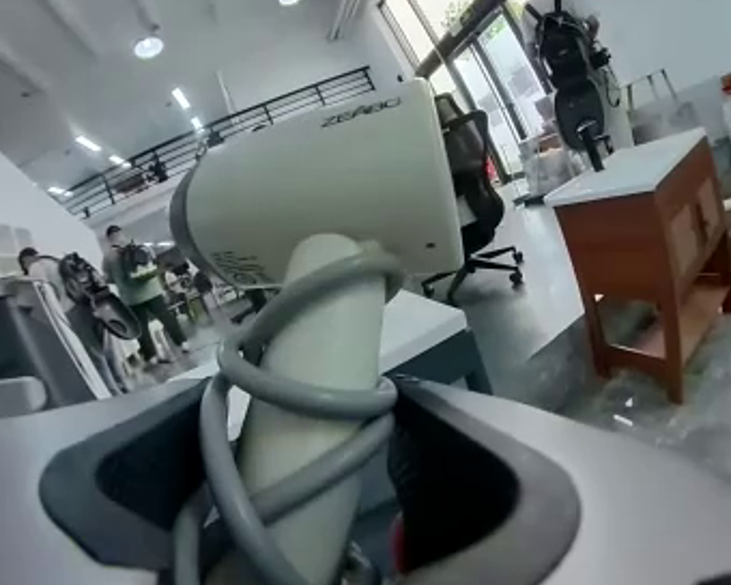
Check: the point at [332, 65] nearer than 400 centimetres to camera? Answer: No.
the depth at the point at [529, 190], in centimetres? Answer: 338.1 centimetres.
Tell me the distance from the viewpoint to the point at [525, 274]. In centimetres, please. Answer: 182.7 centimetres.
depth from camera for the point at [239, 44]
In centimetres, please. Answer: 518.1 centimetres.
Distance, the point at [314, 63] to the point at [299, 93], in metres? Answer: 0.895 metres.
